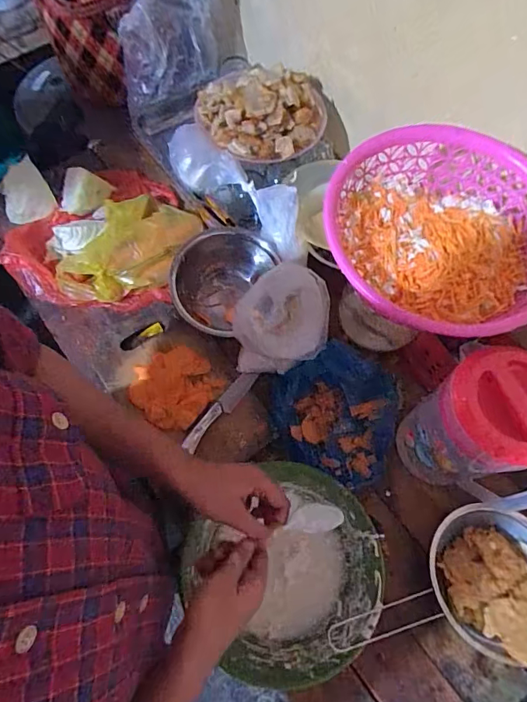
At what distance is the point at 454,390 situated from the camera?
48.7 centimetres

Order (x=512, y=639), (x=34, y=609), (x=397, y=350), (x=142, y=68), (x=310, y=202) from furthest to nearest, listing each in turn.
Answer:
(x=142, y=68), (x=310, y=202), (x=397, y=350), (x=512, y=639), (x=34, y=609)

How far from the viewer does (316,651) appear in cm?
51.0

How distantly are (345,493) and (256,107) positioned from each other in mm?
601

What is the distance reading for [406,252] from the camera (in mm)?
500

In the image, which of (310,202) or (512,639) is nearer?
(512,639)

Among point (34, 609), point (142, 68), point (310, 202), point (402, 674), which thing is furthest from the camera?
point (142, 68)

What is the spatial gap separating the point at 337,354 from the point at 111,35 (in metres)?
0.761

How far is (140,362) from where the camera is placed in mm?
682

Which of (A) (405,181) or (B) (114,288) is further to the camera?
(B) (114,288)

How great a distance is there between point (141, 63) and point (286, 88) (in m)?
0.328

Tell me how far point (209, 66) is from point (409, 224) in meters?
0.640

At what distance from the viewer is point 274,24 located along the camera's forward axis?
842 millimetres

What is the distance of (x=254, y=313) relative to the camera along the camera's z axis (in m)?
0.577

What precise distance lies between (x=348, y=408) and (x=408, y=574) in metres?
0.233

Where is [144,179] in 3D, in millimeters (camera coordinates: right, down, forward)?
(-232, -333, 860)

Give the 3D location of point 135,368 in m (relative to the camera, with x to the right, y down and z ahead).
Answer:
(-0.199, 0.027, 0.679)

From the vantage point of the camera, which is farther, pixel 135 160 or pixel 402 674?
pixel 135 160

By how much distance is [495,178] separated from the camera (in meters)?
0.562

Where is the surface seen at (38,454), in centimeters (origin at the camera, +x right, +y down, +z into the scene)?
(-13.7, 6.3, 26.4)

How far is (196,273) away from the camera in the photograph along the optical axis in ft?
2.279

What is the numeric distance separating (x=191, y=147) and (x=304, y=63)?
0.289 m

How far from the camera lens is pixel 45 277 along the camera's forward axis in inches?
28.76
